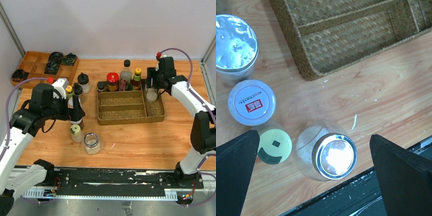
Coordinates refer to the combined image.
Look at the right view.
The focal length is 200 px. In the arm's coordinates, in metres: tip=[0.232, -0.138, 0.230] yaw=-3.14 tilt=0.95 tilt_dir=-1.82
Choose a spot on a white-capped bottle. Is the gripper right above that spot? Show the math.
White-capped bottle: at (251, 102)
Spot straight below the gripper: (276, 123)
Offset right in the picture ~ -0.043 m
Offset up in the picture ~ 0.031 m
Picture right, in the arm's axes = (cos(yaw), sin(yaw)) = (cos(-3.14), sin(-3.14)) = (-1.000, -0.002)
Picture up, in the arm's axes = (-sin(yaw), cos(yaw)) = (0.002, -1.000)
Move = offset right * picture right + offset up * picture up = -0.043 * (-1.000, -0.002) + 0.031 * (0.002, -1.000) = (0.043, -0.031) m
New position = tip + move = (0.232, -0.138) + (0.043, -0.031) = (0.275, -0.169) m
Length of the move = sqrt(0.043**2 + (-0.031)**2) = 0.053 m
Lined up (within 0.02 m)? 0.053 >= 0.02, so no
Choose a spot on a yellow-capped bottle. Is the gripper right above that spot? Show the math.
Yellow-capped bottle: at (274, 145)
Spot straight below the gripper: (276, 123)
Offset right in the picture ~ -0.013 m
Offset up in the picture ~ -0.025 m
Picture right, in the arm's axes = (cos(yaw), sin(yaw)) = (cos(-3.14), sin(-3.14)) = (-1.000, -0.002)
Picture up, in the arm's axes = (-sin(yaw), cos(yaw)) = (0.002, -1.000)
Move = offset right * picture right + offset up * picture up = -0.013 * (-1.000, -0.002) + (-0.025) * (0.002, -1.000) = (0.013, 0.025) m
New position = tip + move = (0.232, -0.138) + (0.013, 0.025) = (0.245, -0.113) m
Length of the move = sqrt(0.013**2 + 0.025**2) = 0.028 m
Lined up (within 0.02 m)? 0.028 >= 0.02, so no
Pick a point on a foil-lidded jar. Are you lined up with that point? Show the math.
Foil-lidded jar: at (228, 42)
Spot straight below the gripper: (276, 123)
Offset right in the picture ~ -0.069 m
Offset up in the picture ~ 0.086 m
Picture right, in the arm's axes = (cos(yaw), sin(yaw)) = (cos(-3.14), sin(-3.14)) = (-1.000, -0.002)
Picture up, in the arm's axes = (-sin(yaw), cos(yaw)) = (0.002, -1.000)
Move = offset right * picture right + offset up * picture up = -0.069 * (-1.000, -0.002) + 0.086 * (0.002, -1.000) = (0.069, -0.086) m
New position = tip + move = (0.232, -0.138) + (0.069, -0.086) = (0.301, -0.224) m
Length of the move = sqrt(0.069**2 + (-0.086)**2) = 0.110 m
Lined up (within 0.02 m)? 0.110 >= 0.02, so no
